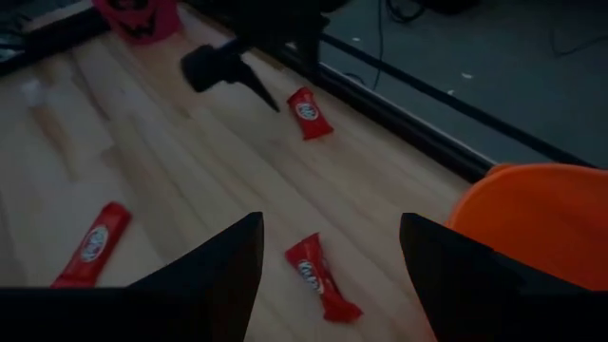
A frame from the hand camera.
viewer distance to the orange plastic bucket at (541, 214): 20.2cm.
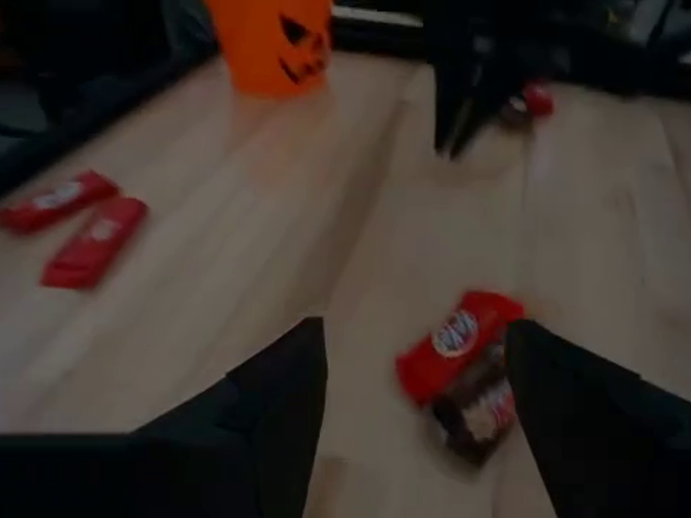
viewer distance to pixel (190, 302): 29.7cm.
